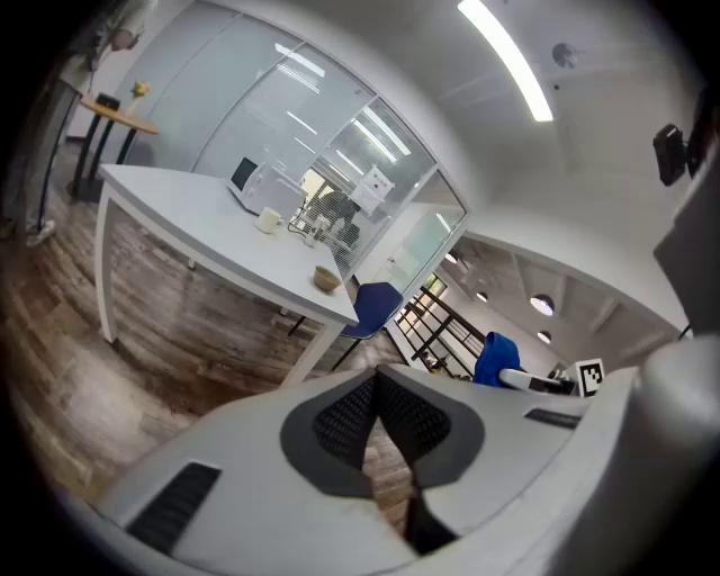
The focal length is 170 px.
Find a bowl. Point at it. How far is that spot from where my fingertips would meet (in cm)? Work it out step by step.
Where the fingertips would meet: at (381, 361), depth ~ 11.0 cm
Bowl: at (325, 279), depth ~ 55.8 cm
Ahead = object depth - fingertip depth = 55.8 - 11.0 = 44.8 cm
Right of the fingertips ~ -15.8 cm
Down from the fingertips ~ -6.6 cm
Distance = sqrt(ahead**2 + right**2 + down**2) = sqrt(44.8**2 + (-15.8)**2 + (-6.6)**2) = 48.0 cm
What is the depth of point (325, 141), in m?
1.340
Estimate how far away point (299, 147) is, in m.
1.290
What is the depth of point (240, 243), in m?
0.437
